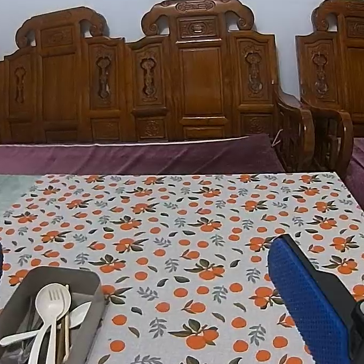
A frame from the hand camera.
> Looking at this photo, what's the depth of the grey metal tin at [84, 348]?
It's roughly 37.1 centimeters from the lens.
> 45 centimeters — is the spot at [38, 249] closer than that to the camera? Return a boolean.
False
> In this picture, how far from the camera is the orange-patterned tablecloth at [217, 241]?
Somewhere near 61.4 centimeters.
> Which is more close to camera, the spot at [334, 121] or the spot at [106, 77]?
That's the spot at [334, 121].
> Depth ordering question: the spot at [314, 199] in front of the spot at [123, 131] relative to the camera? Return a boolean.
True
> how far away is the spot at [358, 291] from the camera in this shot
45.4 centimeters, roughly.
> In the actual world, the orange-patterned tablecloth at [217, 241] is how far from the grey metal tin at [84, 348]?
32.3 centimeters
> What is the depth value of the spot at [257, 98]?
The depth is 140.9 centimeters.
